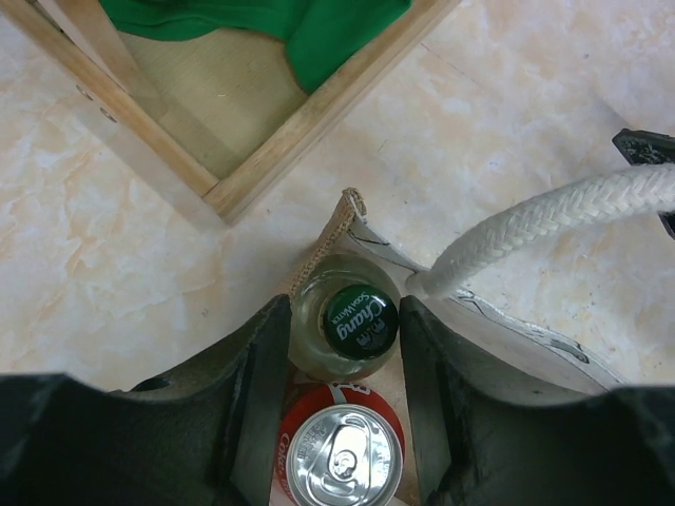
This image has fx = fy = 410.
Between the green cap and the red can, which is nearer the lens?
green cap
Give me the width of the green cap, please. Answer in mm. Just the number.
26
